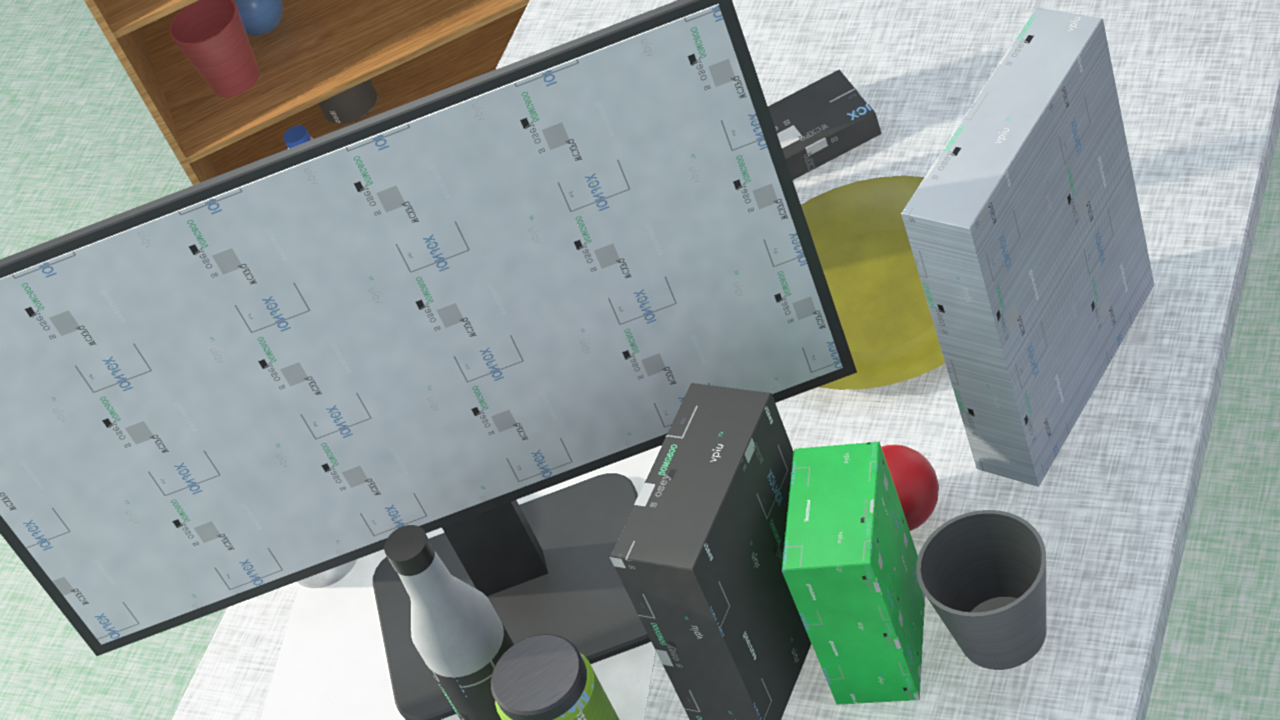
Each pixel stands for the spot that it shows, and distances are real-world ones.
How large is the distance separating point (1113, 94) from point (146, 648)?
61.28 inches

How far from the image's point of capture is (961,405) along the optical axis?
5.766 feet

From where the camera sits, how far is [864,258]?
198.6 centimetres

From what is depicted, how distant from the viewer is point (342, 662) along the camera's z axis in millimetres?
1866

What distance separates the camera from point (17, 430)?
161.9cm

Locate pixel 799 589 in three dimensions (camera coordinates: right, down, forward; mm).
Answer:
(106, 152, 1610)

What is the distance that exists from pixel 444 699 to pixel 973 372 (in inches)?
18.13

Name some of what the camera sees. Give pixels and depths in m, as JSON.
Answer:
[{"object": "cup", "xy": [985, 580], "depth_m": 1.718}]

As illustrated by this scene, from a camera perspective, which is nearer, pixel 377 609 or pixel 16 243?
pixel 377 609

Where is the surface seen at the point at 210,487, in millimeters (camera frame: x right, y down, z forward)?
(-301, 89, 1695)

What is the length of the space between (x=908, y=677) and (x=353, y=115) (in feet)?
5.21

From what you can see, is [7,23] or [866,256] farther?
[7,23]

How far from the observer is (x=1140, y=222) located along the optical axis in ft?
6.00

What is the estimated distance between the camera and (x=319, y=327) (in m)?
1.61

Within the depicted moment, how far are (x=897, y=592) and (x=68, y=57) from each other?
239.6 cm

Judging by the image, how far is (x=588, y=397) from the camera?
5.632 feet

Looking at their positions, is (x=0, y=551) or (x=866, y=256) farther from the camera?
(x=0, y=551)

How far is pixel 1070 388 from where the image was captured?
1.79 metres
